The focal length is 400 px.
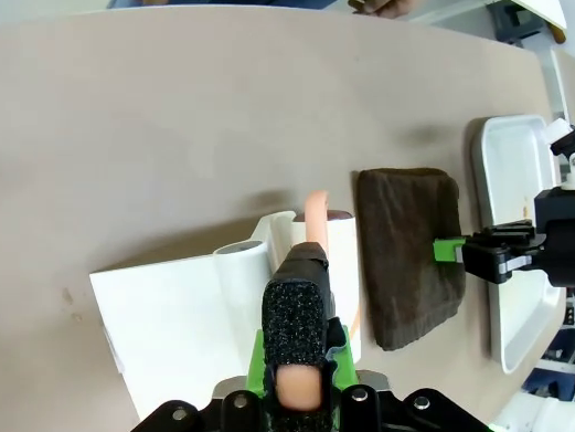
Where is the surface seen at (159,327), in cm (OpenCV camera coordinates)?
(-6.9, 6.1, 20.5)

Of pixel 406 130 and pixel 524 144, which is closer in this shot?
pixel 406 130

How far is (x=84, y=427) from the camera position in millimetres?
202

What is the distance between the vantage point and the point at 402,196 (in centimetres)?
36.3

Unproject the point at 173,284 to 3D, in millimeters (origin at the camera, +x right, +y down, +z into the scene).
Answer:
(-58, 35, 199)

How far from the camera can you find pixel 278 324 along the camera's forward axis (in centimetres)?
11.2

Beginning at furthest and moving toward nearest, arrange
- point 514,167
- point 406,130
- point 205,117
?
1. point 514,167
2. point 406,130
3. point 205,117

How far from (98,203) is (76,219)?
1.6 cm

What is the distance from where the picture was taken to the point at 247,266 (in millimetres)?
174

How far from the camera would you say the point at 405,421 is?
0.09 metres

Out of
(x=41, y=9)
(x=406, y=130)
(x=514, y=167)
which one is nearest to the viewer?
(x=406, y=130)

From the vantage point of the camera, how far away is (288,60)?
300mm

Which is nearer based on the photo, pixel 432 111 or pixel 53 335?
pixel 53 335

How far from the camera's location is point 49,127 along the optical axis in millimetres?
197

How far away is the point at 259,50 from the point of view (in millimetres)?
284

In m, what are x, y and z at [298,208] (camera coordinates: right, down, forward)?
(0.008, -0.006, 0.302)

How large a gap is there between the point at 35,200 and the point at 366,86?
0.944 ft

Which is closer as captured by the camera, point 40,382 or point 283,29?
point 40,382

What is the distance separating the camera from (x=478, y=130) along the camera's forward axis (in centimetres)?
48.1

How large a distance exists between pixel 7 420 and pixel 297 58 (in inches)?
12.98

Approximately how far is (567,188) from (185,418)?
341 millimetres

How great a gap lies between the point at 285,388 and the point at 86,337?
15.5 centimetres

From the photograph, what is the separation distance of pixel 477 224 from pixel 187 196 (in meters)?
0.38
